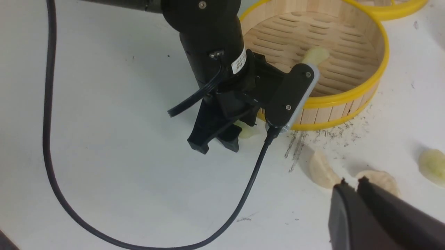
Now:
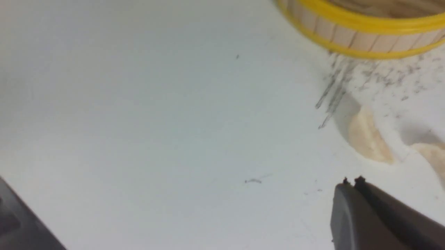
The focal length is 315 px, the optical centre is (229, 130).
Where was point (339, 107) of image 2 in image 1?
[301, 155]
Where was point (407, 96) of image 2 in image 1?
[347, 143]
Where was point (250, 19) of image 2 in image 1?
hidden
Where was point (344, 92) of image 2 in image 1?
[303, 144]
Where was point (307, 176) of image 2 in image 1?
[285, 208]
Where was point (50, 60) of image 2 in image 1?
[71, 143]
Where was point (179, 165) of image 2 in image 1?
[181, 211]
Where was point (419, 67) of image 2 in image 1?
[352, 124]
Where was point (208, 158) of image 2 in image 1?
[205, 203]
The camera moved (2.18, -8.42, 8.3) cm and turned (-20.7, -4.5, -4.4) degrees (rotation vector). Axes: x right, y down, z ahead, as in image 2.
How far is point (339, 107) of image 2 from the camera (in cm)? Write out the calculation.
In image 1: (301, 155)
Lens distortion: small
Corrected for the turn = (301, 155) rotated by (20.7, 4.5, 4.4) degrees = (333, 45)
Disparity in y = 45 - 107 = -62 px
Pixels from centre = 45 - 130 = -85 px
Depth = (focal length · move down - pixels from centre · move ahead) / disparity = (315 · (-8.42) - (-85) · 8.3) / (-62) = (-2652.3 - (-705.5)) / (-62) = -1946.8 / (-62) = 31.4 cm
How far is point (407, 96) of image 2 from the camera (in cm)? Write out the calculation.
In image 1: (347, 143)
Lens distortion: small
Corrected for the turn = (347, 143) rotated by (20.7, 4.5, 4.4) degrees = (386, 35)
Disparity in y = 35 - 96 = -61 px
Pixels from centre = 35 - 130 = -95 px
Depth = (focal length · move down - pixels from centre · move ahead) / disparity = (315 · (-8.42) - (-95) · 8.3) / (-61) = (-2652.3 - (-788.5)) / (-61) = -1863.8 / (-61) = 30.6 cm
